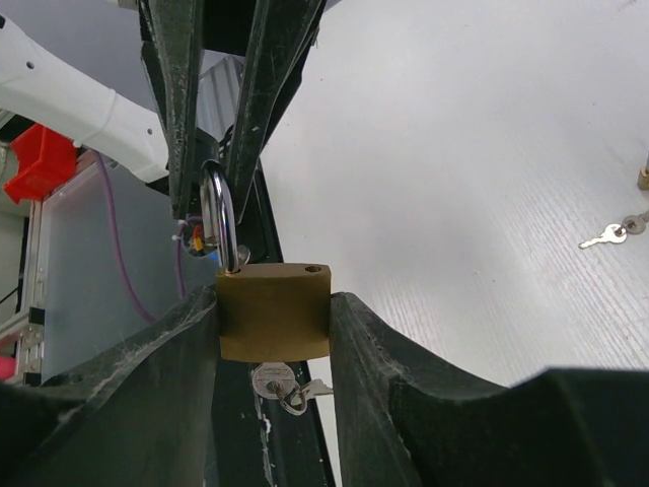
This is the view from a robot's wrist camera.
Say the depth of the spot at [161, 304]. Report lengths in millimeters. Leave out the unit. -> 616
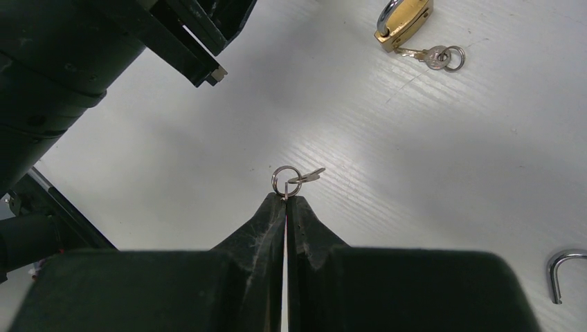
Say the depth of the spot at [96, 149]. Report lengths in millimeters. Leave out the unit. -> 346
